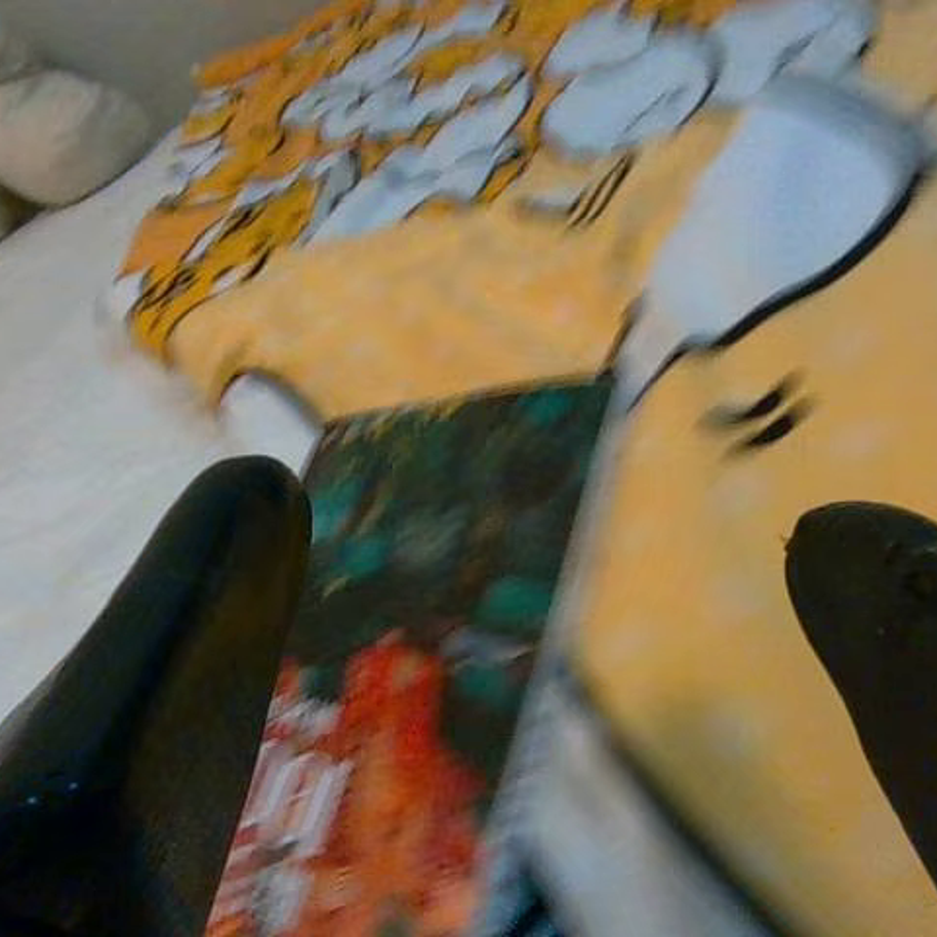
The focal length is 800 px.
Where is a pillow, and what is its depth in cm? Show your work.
Location: (49, 131)
Opposite edges: (4, 184), (69, 73)
Apparent size = √((69 - 4)² + (184 - 73)²) = 129 px
True size ≈ 16.2 cm
Distance from the camera = focal length · true size / apparent size = 800 · 16.2 / 129 = 100.5 cm
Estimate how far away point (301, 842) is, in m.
0.198
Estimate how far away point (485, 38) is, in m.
0.680
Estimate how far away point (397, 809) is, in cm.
18.6
